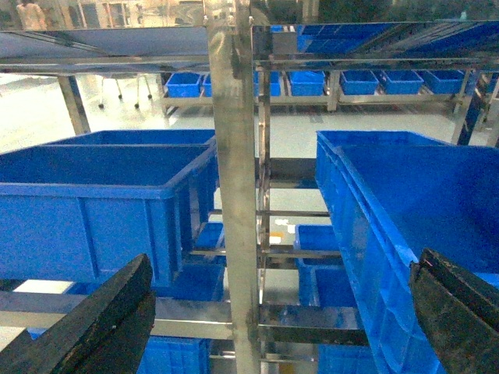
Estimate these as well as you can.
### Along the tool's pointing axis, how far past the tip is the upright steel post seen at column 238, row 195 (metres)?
I'd say 0.205 metres.

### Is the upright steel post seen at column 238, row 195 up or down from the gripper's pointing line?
Go down.

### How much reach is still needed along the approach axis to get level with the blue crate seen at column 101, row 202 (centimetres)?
It's 30.9 centimetres.

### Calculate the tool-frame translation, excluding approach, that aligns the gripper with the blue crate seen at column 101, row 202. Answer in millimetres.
It's 228 millimetres left and 173 millimetres down.

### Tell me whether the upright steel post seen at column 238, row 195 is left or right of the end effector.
Left, no doubt.

